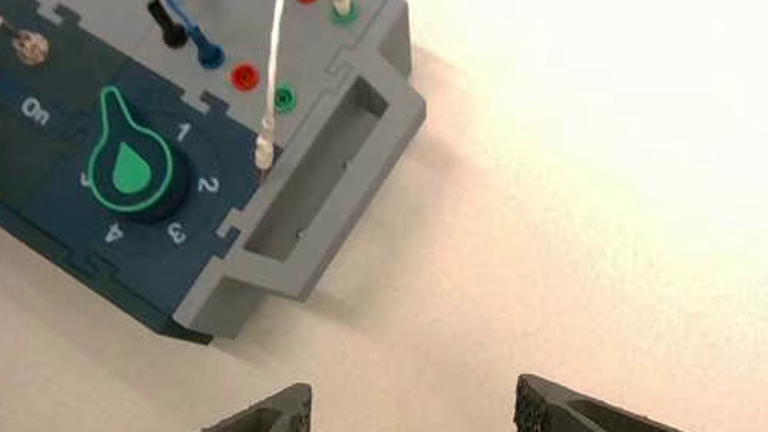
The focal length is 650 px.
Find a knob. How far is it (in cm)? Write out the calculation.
Pixel: (136, 174)
Opposite edges: (92, 192), (157, 133)
Size in pixels = sqrt((157 - 92)^2 + (192 - 133)^2) = 88 px
Real size: about 4.1 cm
Distance = focal length * real size / size in pixels = 650 * 4.1 / 88 = 30.3 cm
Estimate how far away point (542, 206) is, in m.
0.399
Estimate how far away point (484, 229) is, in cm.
40.0
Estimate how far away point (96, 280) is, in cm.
32.2
